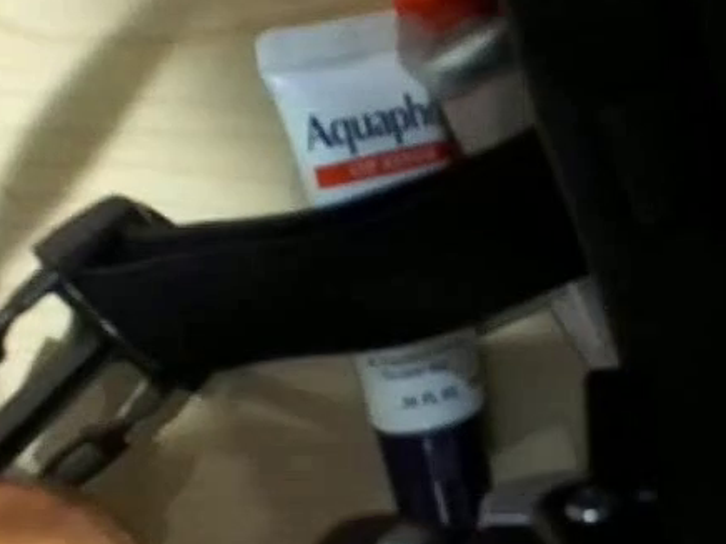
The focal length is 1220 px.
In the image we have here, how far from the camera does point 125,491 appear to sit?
22.4 cm

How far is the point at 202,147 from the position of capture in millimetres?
206

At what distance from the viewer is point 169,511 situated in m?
0.22

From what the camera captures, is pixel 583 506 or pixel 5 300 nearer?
pixel 583 506

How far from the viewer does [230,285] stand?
172 mm

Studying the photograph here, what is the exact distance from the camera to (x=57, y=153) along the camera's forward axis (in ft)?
0.69

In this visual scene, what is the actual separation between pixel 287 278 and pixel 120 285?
0.02 metres

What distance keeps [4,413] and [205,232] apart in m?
0.04

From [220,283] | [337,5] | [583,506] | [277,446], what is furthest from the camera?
[277,446]

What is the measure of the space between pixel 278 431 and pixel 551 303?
5.4cm

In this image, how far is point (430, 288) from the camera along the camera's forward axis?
0.17 meters

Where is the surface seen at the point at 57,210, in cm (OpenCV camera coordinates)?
(-4.8, -1.0, 21.3)

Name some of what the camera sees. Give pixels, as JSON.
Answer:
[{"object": "plastic buckle", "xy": [37, 401]}]

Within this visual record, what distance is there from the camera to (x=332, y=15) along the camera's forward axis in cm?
19.6

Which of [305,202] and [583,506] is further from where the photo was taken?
[305,202]

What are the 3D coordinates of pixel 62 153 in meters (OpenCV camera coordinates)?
(-0.047, -0.019, 0.210)

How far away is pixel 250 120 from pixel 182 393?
47 millimetres

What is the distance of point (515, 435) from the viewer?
0.21m
